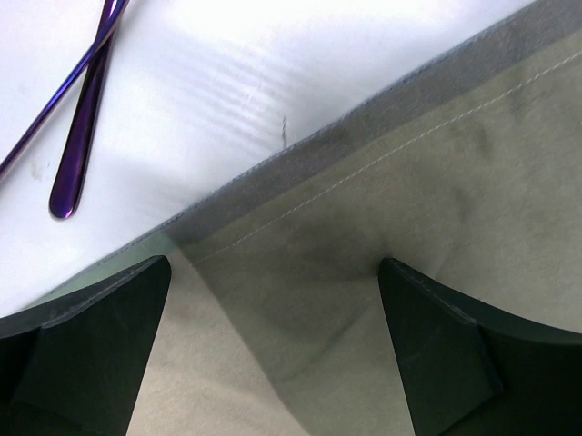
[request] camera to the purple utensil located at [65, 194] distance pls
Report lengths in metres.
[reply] About 0.149 m from the camera.
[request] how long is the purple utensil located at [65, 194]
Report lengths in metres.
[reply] It's 0.078 m long.
